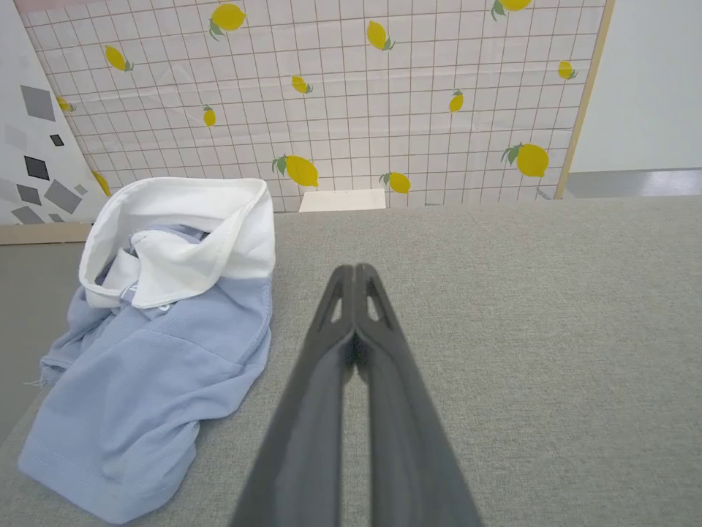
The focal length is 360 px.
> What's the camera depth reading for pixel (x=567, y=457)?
202 millimeters
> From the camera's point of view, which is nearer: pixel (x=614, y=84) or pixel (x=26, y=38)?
Pixel (x=26, y=38)
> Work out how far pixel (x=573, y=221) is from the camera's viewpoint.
395 millimeters
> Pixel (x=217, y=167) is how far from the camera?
944 millimeters
